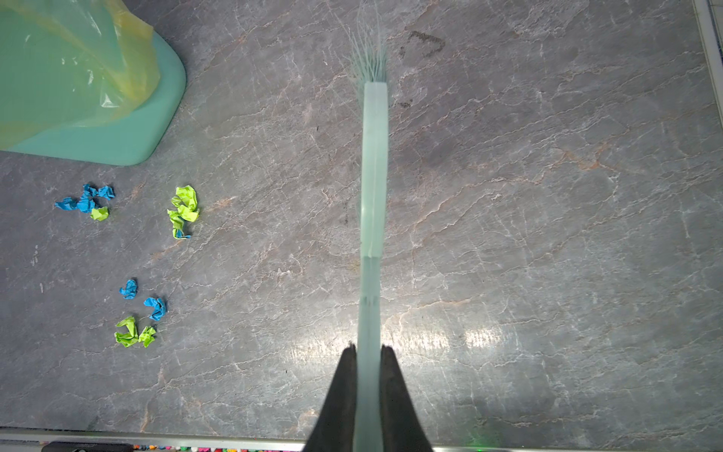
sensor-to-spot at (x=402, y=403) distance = 7 centimeters
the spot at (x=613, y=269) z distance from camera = 24 centimeters
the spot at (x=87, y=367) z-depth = 42 centimeters
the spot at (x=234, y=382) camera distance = 34 centimeters
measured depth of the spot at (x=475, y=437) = 27 centimeters
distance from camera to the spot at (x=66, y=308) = 43 centimeters
